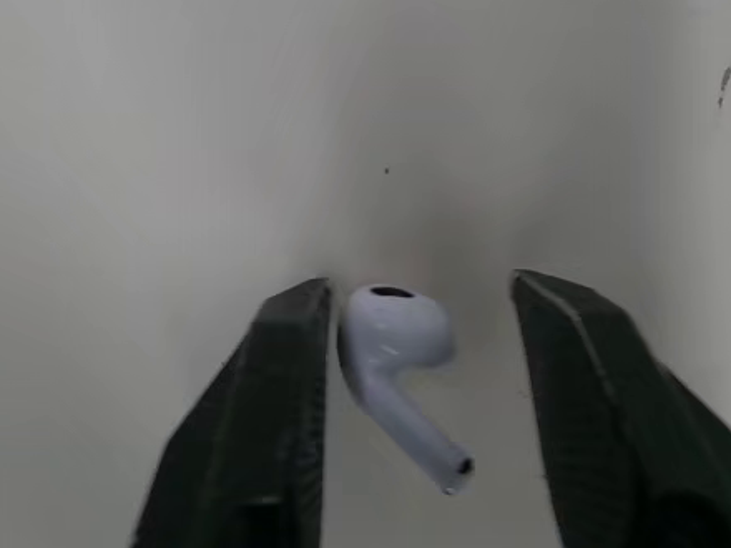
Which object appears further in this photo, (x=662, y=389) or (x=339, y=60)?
(x=339, y=60)

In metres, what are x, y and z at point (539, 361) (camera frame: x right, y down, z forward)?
(0.023, 0.012, 0.087)

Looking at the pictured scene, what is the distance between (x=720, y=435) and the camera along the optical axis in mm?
67

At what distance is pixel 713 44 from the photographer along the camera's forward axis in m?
0.098

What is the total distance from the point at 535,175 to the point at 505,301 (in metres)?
0.022

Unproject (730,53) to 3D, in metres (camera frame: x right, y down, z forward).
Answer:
(0.058, -0.035, 0.099)

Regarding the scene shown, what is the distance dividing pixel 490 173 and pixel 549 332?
31mm

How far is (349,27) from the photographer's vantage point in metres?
0.095

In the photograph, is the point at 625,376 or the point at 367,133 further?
the point at 367,133

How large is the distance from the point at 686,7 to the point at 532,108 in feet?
0.092

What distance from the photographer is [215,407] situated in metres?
0.070

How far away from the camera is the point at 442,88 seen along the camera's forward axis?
0.099 meters

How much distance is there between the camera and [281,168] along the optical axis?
10.2cm

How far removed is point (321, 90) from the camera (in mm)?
98

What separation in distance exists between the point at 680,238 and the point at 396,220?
4.9cm

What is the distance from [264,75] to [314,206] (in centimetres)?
2.2

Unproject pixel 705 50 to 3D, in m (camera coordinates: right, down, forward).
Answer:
(0.053, -0.035, 0.098)

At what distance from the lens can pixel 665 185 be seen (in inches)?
4.16

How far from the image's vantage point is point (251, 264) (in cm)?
10.8

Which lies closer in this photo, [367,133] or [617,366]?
[617,366]
